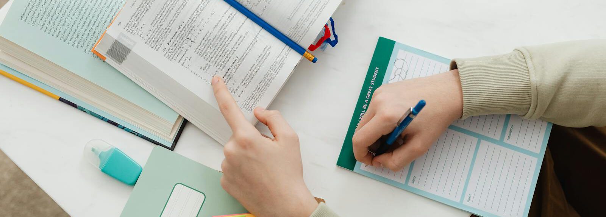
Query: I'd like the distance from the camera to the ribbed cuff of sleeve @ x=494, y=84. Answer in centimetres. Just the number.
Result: 46.4
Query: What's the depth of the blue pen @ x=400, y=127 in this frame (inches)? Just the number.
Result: 16.7
